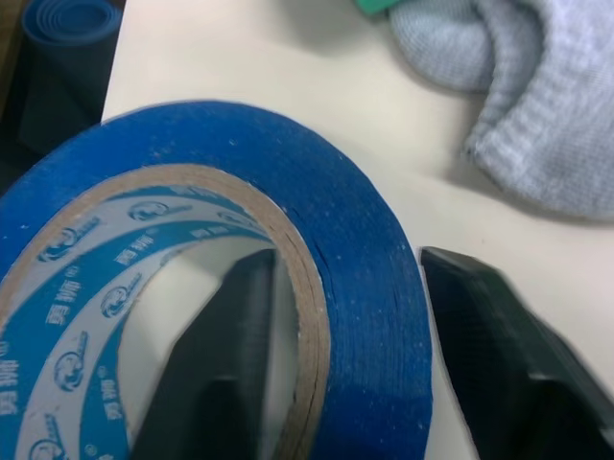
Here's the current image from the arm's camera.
Query: Checking: how far is the spot at pixel (71, 240) from my camera right now?
Result: 94mm.
Query: Estimate the camera's range to the blue tape roll near (364, 288).
Result: 78mm.
Query: Of the spot at pixel (361, 319) and the spot at pixel (159, 108), is the latter farther from the camera?
Result: Yep.
Query: How far does the spot at pixel (528, 33) sit from the blue tape roll near (364, 288)?
Result: 102mm.
